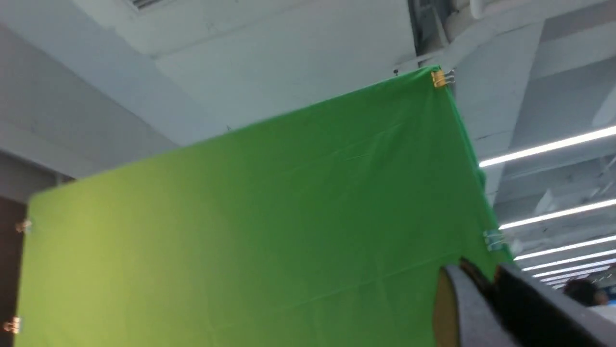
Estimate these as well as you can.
Of the surface at (303, 184) and the surface at (73, 272), the camera is closer to the surface at (303, 184).
The distance between the lens and the surface at (324, 246) is 0.726 m.
Depth-wise, of the surface at (51, 249) and the surface at (263, 246), the nearer is the surface at (263, 246).
From the viewpoint of this photo, the surface at (66, 197) is 1.041 m away.
